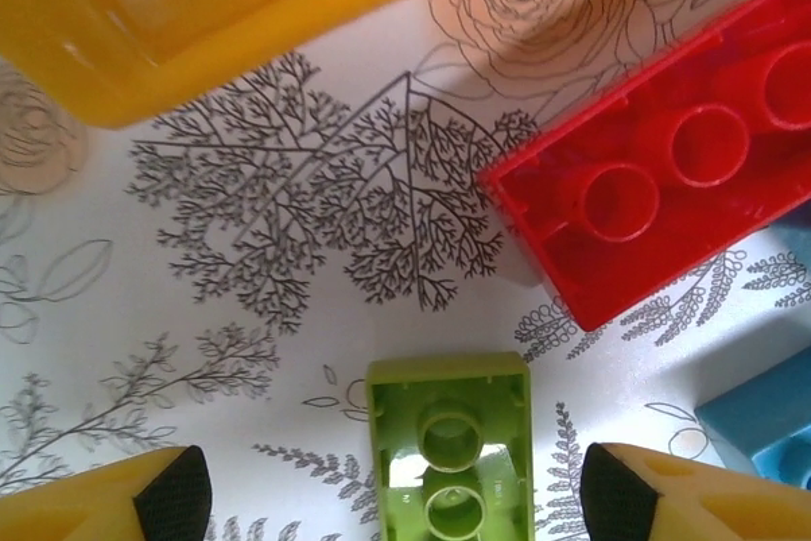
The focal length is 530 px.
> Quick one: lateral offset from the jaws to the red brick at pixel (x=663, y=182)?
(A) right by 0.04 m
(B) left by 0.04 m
A
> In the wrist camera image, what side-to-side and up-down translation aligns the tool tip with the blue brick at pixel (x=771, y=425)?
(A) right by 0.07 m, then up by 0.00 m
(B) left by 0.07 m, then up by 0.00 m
A
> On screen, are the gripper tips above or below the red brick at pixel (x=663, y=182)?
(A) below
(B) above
A
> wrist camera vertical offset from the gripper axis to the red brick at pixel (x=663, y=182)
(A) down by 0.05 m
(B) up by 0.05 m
B
